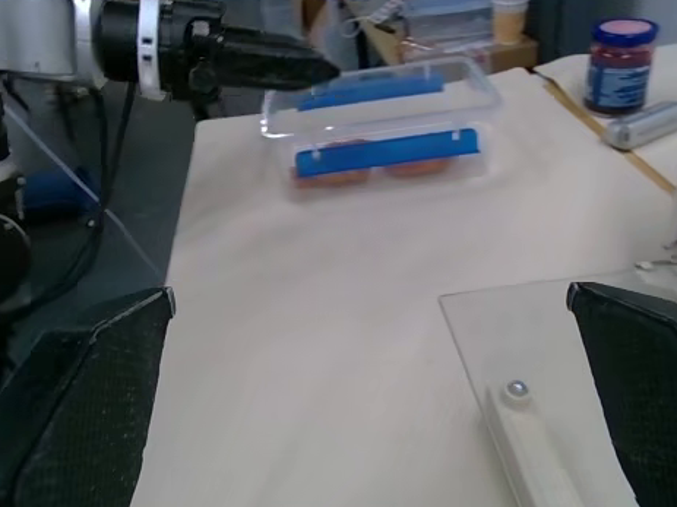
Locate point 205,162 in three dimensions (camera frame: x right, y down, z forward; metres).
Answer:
(-0.135, -0.092, 0.588)

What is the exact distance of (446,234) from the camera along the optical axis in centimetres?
43.9

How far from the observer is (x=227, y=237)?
18.70 inches

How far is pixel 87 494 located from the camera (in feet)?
0.221

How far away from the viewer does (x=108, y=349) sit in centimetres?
7.6

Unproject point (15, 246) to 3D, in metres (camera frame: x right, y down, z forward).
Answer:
(-0.209, -0.005, 0.375)

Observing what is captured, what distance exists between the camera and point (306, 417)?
1.047ft

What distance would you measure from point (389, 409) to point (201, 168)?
0.353 meters

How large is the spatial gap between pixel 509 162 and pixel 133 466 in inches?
18.86

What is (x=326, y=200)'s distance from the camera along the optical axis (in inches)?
19.65

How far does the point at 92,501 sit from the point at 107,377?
0.015 m

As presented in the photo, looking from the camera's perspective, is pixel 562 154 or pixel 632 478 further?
pixel 562 154

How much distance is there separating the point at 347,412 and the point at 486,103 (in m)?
0.320

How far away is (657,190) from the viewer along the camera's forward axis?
44.7cm

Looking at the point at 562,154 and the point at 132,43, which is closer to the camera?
the point at 132,43

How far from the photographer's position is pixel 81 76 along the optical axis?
0.370 metres

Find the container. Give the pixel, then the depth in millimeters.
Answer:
[382,129], 455 millimeters

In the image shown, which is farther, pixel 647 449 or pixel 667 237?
pixel 667 237
